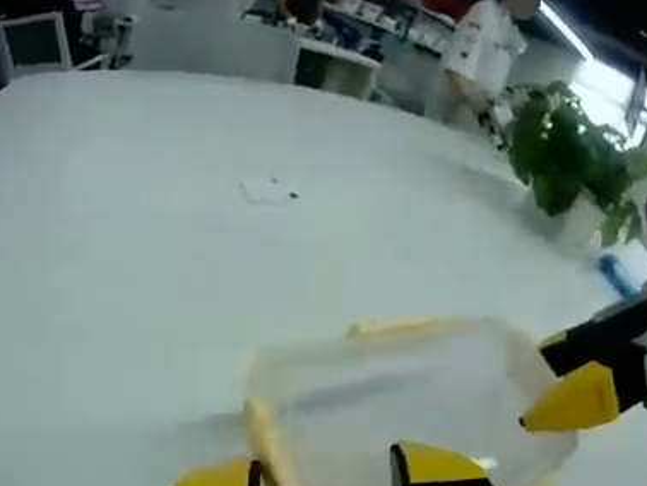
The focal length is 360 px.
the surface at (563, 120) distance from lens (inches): 21
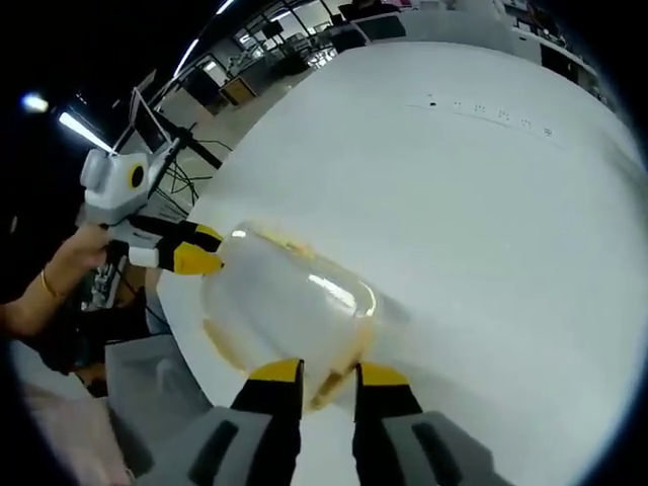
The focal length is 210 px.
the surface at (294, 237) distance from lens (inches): 11
